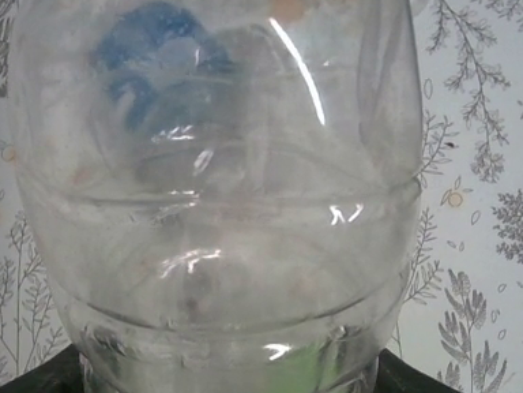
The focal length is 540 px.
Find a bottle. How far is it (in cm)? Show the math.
Location: (218, 212)
Edge pixels: (46, 266), (409, 266)
Size in the image = 409 - 46 = 363 px
True size ≈ 20.0 cm
Distance = focal length × true size / size in the image = 540 × 20.0 / 363 = 29.8 cm
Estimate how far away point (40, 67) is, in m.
0.31
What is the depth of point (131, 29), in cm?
30.4
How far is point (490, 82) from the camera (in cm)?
29.5
